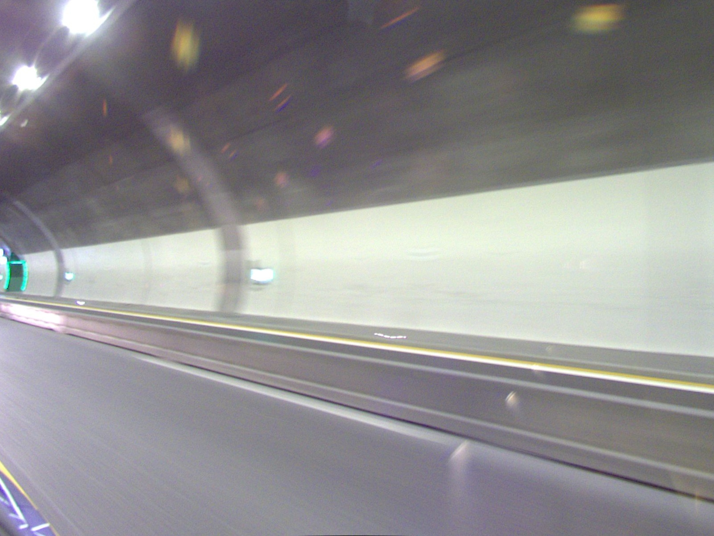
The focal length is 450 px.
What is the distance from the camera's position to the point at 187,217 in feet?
56.5

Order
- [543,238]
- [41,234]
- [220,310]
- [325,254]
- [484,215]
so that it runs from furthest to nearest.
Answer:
1. [41,234]
2. [220,310]
3. [325,254]
4. [484,215]
5. [543,238]

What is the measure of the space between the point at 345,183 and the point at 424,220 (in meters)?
2.44

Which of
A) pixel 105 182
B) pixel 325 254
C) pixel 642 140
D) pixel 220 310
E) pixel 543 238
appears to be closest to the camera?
pixel 642 140

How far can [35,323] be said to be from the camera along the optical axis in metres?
13.1

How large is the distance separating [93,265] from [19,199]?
262 inches

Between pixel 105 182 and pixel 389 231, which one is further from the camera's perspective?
pixel 105 182

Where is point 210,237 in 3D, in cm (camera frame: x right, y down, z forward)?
(-544, -110, 1659)

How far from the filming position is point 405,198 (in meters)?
10.6

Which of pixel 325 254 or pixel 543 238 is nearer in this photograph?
pixel 543 238

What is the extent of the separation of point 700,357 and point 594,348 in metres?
1.42

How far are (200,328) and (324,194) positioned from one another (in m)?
4.84

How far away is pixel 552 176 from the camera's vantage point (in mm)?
8396

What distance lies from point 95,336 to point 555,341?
9.69 meters

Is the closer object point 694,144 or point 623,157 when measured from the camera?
point 694,144

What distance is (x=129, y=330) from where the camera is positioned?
879cm

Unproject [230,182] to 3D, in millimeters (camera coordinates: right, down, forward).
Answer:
(-4116, -2687, 14481)

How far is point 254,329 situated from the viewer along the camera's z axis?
1151cm

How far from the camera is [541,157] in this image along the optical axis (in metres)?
8.44

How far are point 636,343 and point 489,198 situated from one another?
3.75 metres

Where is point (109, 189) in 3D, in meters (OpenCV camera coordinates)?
(-10.88, -3.33, 19.52)

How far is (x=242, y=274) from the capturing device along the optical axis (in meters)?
15.6

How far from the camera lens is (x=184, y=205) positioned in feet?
55.5
